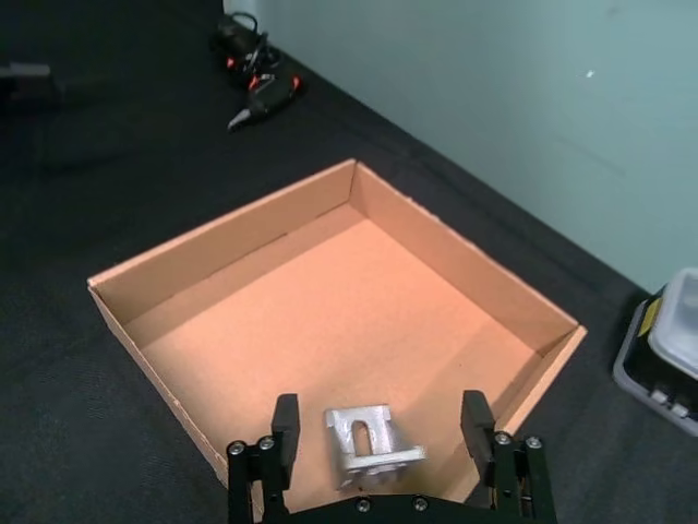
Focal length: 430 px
Along the camera's viewing axis, pixel [392, 450] is 21.5 centimeters out.
Between the angle iron at [371, 440] and pixel [65, 185], the one that lies farther from the camera is pixel [65, 185].
The real-world distance between pixel [235, 262] and the angle iron at [371, 440] is approximately 14.8 centimeters.
Pixel [447, 403] has a depth from the camera of 25.2 centimeters.
Seen from the camera, pixel [245, 412] lies at a depth of 22.9 centimeters.
